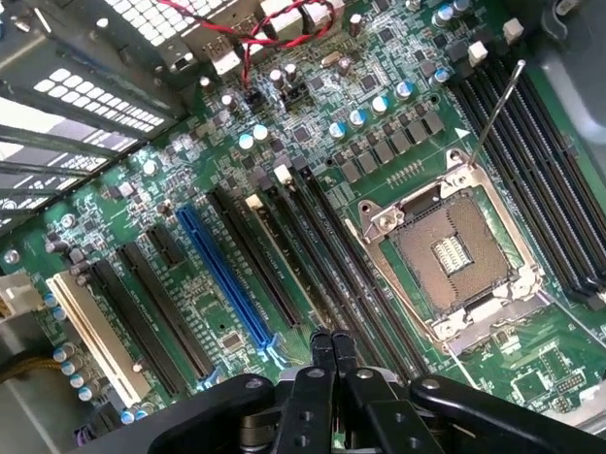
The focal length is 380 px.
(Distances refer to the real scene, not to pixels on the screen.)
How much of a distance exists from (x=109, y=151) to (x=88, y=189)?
0.107 feet

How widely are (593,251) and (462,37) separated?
137 mm

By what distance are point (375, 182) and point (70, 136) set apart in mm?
151

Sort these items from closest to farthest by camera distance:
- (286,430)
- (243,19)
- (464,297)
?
(286,430) → (243,19) → (464,297)

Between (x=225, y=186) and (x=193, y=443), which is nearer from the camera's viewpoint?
(x=193, y=443)

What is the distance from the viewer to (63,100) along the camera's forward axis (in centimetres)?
13.5

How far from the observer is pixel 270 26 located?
18.4 centimetres

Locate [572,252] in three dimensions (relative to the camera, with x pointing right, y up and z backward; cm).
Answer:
(14.7, -1.4, -20.7)

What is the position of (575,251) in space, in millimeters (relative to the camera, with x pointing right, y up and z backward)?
(150, -14, -209)

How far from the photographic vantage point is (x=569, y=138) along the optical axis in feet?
0.682

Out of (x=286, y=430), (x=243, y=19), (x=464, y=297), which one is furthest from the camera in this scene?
(x=464, y=297)

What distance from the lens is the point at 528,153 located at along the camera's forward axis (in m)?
0.209

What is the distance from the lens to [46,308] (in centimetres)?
22.4

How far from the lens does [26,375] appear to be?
20.9 centimetres

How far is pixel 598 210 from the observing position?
20.7 centimetres

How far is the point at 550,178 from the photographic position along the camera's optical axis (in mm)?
206

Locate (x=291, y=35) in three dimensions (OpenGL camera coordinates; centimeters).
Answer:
(-0.6, 9.8, -19.5)

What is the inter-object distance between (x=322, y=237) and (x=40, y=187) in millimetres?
150

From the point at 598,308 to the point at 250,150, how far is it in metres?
0.202

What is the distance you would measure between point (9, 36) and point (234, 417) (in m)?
0.119

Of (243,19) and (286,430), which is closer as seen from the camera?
(286,430)

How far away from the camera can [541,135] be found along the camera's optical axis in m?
0.208

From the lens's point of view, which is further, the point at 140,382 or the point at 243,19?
the point at 140,382
